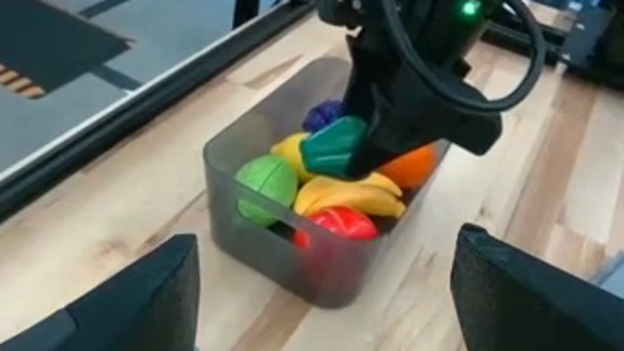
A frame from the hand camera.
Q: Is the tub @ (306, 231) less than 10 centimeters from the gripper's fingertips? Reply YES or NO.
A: NO
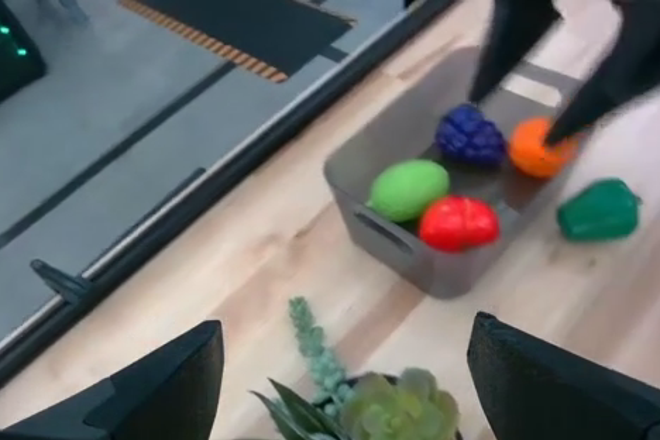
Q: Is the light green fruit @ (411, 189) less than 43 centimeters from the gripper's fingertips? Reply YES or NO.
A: YES
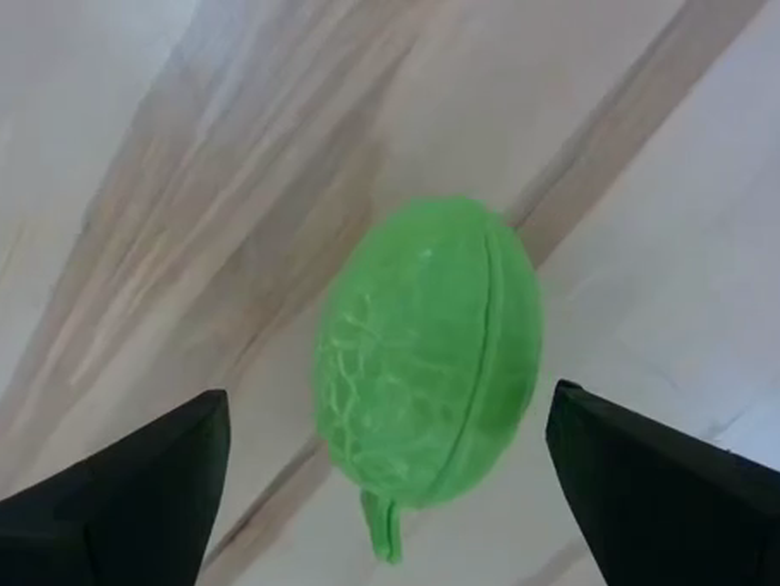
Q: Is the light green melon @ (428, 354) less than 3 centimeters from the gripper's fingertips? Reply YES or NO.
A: YES
